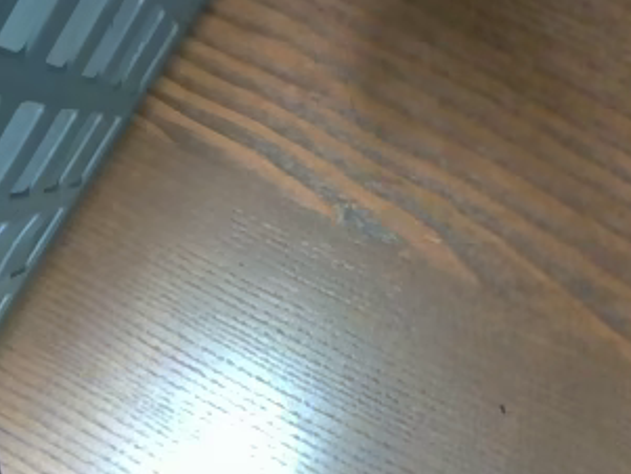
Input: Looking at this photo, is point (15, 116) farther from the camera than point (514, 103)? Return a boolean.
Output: False
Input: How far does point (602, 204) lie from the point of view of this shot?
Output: 0.262 m.
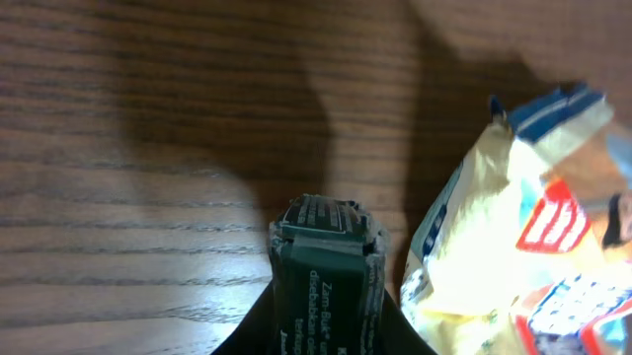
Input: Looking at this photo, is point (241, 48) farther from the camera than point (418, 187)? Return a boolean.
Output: False
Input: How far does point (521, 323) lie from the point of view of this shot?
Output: 0.155 m.
